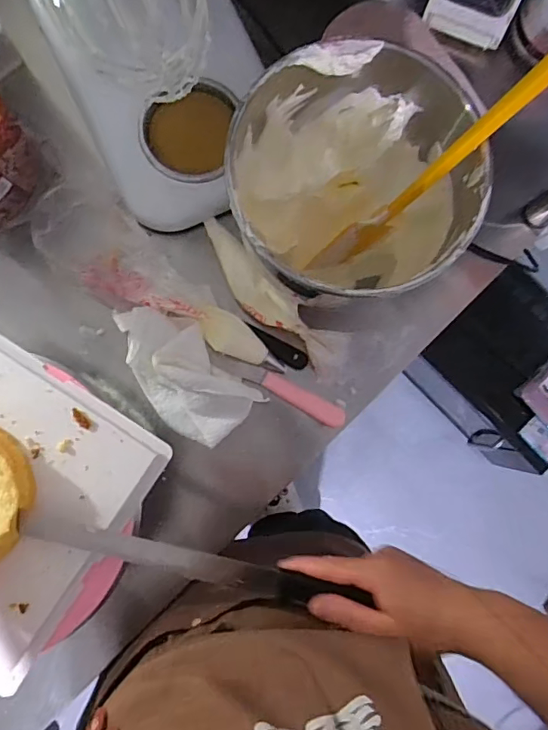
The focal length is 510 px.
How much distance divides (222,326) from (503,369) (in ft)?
2.726

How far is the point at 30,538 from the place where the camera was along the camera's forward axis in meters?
0.466

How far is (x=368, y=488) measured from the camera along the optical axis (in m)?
1.326

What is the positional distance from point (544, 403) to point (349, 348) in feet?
2.305

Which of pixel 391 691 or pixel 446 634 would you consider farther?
pixel 446 634

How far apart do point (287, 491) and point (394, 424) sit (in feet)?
1.062

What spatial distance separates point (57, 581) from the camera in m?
0.465

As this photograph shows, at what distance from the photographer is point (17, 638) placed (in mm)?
461

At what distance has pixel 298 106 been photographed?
52.9 cm

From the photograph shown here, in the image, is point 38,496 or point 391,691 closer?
point 391,691

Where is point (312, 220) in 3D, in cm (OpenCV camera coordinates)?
(4.4, -16.5, 58.8)

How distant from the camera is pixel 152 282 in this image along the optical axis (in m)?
0.595

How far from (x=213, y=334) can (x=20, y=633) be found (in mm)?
349

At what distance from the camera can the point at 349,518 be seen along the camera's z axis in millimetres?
1325

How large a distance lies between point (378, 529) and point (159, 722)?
1095 mm

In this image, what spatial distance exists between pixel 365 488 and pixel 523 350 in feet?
1.663

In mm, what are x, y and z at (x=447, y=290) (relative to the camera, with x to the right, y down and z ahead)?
(223, -95, 660)

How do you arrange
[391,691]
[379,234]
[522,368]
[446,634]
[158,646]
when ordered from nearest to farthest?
[391,691], [446,634], [158,646], [379,234], [522,368]

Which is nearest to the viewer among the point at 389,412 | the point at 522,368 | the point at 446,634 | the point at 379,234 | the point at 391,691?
the point at 391,691

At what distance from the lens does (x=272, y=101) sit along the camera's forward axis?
0.495 m

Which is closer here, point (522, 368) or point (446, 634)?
point (446, 634)

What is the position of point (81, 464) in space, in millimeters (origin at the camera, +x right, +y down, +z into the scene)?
(-178, 92, 475)

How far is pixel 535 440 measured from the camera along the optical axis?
111.6cm
